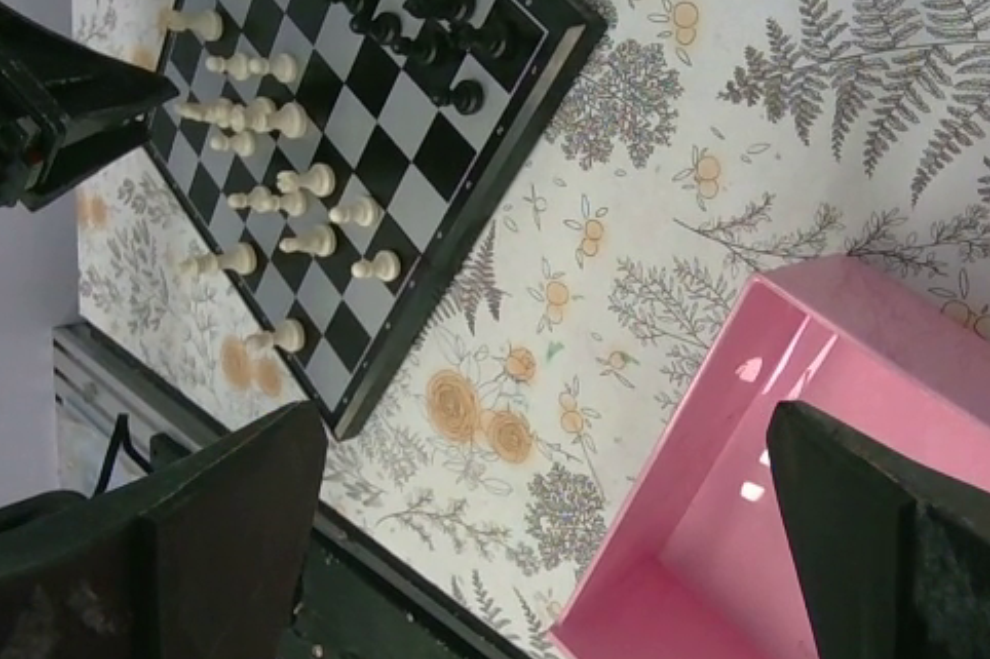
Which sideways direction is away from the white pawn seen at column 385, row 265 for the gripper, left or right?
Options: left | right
right
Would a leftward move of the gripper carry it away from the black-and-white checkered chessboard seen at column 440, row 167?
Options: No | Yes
No
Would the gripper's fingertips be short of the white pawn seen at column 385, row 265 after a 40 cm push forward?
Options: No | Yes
No
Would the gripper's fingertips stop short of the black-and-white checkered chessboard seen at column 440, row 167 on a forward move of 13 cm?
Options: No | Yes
Yes
